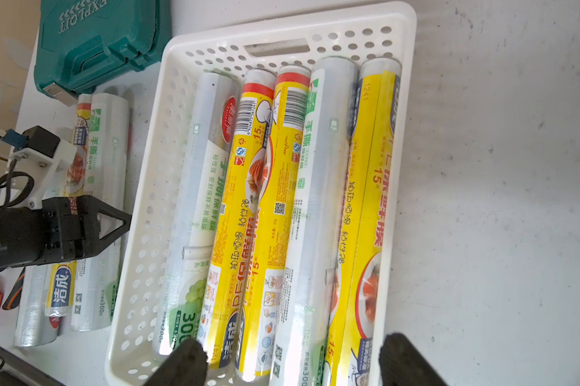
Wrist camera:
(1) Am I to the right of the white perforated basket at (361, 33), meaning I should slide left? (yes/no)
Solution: no
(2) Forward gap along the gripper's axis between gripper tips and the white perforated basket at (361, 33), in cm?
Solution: 20.9 cm
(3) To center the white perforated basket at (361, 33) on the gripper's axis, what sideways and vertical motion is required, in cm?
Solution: 6.4 cm right and 10.1 cm up
